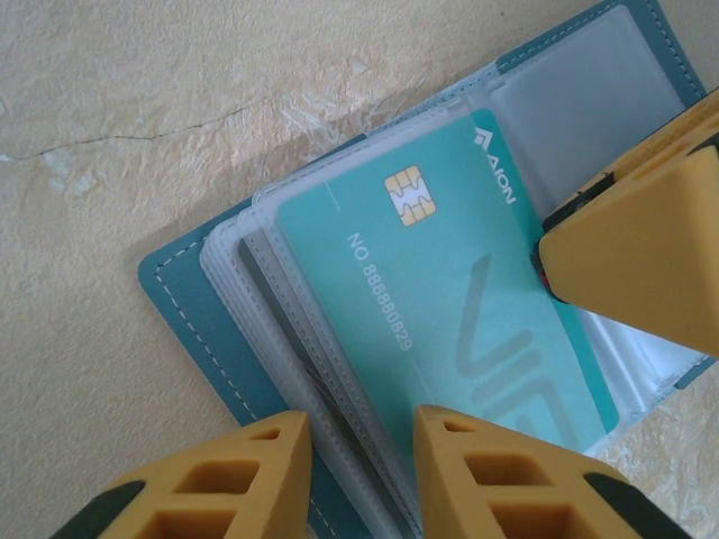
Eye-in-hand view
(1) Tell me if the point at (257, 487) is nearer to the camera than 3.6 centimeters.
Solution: No.
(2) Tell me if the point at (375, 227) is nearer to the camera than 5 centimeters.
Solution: No.
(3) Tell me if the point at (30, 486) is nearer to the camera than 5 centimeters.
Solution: No.
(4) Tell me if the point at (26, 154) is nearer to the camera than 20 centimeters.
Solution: Yes.
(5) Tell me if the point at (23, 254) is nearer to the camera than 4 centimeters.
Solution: No.
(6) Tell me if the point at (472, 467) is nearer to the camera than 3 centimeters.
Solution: No.
